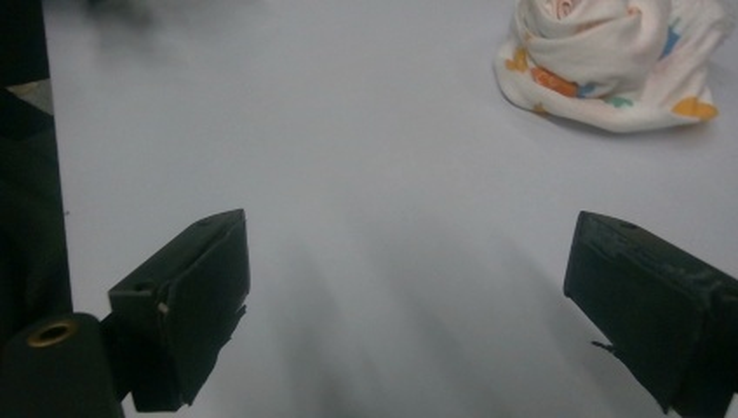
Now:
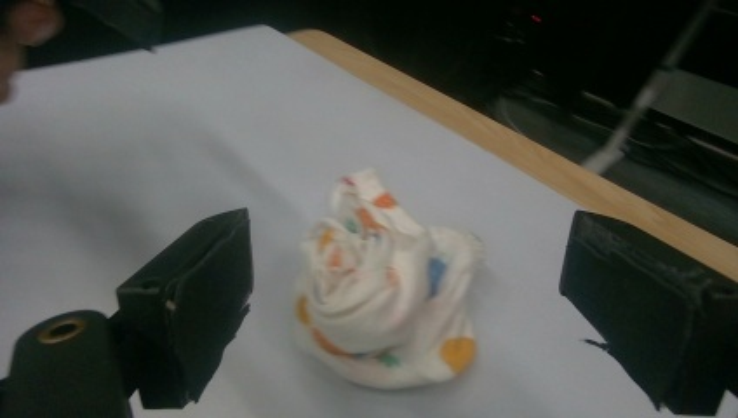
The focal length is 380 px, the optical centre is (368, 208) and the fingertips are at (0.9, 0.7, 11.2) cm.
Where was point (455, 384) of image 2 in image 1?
[691, 139]
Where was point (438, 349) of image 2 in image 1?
[672, 106]
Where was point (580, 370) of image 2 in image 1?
out of view
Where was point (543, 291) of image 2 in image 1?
out of view
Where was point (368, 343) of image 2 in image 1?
[608, 65]
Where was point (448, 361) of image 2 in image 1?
[685, 114]
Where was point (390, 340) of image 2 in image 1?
[632, 67]
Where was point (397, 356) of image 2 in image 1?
[628, 98]
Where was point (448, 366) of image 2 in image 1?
[685, 116]
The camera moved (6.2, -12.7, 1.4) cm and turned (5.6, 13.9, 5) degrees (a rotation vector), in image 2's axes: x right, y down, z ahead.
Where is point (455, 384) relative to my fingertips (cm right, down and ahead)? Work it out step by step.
In image 1: (691, 139)
Lens distortion: small
With the camera's turn undone = (691, 139) rotated by (-5.6, -13.9, -5) degrees = (550, 164)
Shift in y = 164 - 384 = -220 px
Pixels from centre = 164 - 208 = -44 px
Depth = (focal length * move down - pixels from centre * move ahead) / shift = (380 * (-12.7) - (-44) * 1.4) / (-220) = (-4826 - (-61.6)) / (-220) = -4764.4 / (-220) = 21.7 cm
Right of the camera = (x - centre x) * depth / focal length = (455 - 368) * 21.7 / 380 = 5.0 cm
Down from the camera = (y - centre y) * depth / focal length = (384 - 208) * 21.7 / 380 = 10.1 cm
Offset = (right, down, depth) - fingertips = (5.0, 10.1, 21.7) - (0.9, 0.7, 11.2) = (4.1, 9.4, 10.5) cm
Would closing now pinch that exact spot? no
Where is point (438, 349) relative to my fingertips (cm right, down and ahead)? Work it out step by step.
In image 1: (672, 106)
Lens distortion: small
With the camera's turn undone = (672, 106) rotated by (-5.6, -13.9, -5) degrees = (532, 138)
Shift in y = 138 - 349 = -211 px
Pixels from centre = 138 - 208 = -70 px
Depth = (focal length * move down - pixels from centre * move ahead) / shift = (380 * (-12.7) - (-70) * 1.4) / (-211) = (-4826 - (-98)) / (-211) = -4728 / (-211) = 22.4 cm
Right of the camera = (x - centre x) * depth / focal length = (438 - 368) * 22.4 / 380 = 4.1 cm
Down from the camera = (y - centre y) * depth / focal length = (349 - 208) * 22.4 / 380 = 8.3 cm
Offset = (right, down, depth) - fingertips = (4.1, 8.3, 22.4) - (0.9, 0.7, 11.2) = (3.2, 7.6, 11.2) cm
Would closing now pinch that exact spot? no
